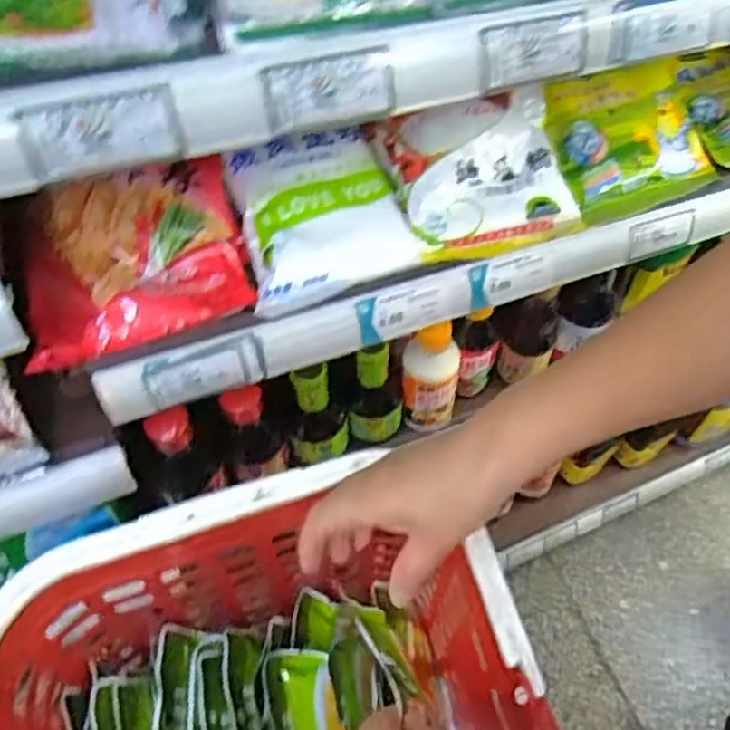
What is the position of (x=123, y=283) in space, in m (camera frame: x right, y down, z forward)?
(-0.151, -0.057, 0.486)

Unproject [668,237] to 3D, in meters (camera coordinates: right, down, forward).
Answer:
(0.254, -0.108, 0.558)

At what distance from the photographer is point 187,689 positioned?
53.9 cm

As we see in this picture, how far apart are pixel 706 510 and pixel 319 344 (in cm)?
96.2

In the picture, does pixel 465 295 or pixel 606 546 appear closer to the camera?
pixel 465 295

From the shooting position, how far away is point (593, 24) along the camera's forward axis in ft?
1.198

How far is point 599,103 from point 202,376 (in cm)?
37.3

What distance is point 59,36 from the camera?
316 millimetres

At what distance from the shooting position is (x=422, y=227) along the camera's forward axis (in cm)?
51.5

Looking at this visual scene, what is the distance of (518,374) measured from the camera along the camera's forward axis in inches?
29.64

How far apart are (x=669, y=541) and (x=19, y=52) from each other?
117.3cm

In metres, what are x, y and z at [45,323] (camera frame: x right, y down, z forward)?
(-0.200, -0.032, 0.495)

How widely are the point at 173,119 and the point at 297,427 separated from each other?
393 millimetres

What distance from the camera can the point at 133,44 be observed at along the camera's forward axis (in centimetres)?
32.0

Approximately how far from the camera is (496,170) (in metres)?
0.530

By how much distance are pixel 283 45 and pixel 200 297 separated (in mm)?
203

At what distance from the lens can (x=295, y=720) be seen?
21.00 inches

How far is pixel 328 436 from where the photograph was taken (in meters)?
0.709

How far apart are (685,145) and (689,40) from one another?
178mm
